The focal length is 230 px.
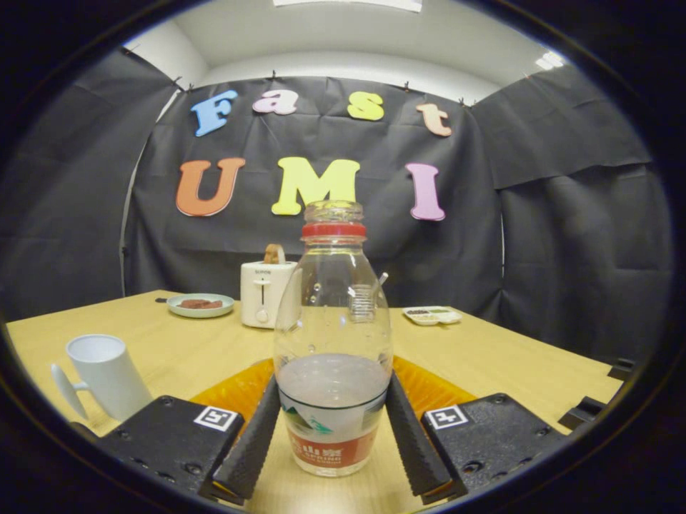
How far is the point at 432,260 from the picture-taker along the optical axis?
2.944 feet

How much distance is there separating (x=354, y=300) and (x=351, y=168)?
0.909 metres

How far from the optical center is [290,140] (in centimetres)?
88.2

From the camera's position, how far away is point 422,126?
0.978 metres

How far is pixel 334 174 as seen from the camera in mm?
884

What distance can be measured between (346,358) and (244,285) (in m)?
0.424

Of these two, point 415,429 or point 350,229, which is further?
point 350,229

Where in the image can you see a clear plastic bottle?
(332, 321)

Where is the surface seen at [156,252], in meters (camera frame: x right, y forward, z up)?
(-0.776, 0.750, 0.032)

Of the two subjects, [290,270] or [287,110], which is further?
[287,110]

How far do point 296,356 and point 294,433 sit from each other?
0.062 meters

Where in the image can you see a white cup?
[107, 375]

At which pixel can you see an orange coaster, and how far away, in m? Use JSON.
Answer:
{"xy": [232, 391], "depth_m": 0.086}

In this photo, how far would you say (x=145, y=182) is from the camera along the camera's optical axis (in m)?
0.760

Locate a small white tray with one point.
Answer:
(432,315)

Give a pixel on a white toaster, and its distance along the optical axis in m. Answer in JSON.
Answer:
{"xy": [264, 293], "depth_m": 0.460}

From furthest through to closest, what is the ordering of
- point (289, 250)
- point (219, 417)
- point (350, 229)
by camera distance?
point (289, 250) → point (350, 229) → point (219, 417)

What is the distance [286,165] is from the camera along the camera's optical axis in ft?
2.838

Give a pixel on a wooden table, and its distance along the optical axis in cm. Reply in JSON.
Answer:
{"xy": [511, 364], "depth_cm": 27.3}

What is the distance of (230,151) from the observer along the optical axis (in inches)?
33.19

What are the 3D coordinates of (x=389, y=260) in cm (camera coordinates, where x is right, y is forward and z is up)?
(17.4, 87.2, -1.3)

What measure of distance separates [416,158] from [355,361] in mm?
1074

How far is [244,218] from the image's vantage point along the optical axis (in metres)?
0.817
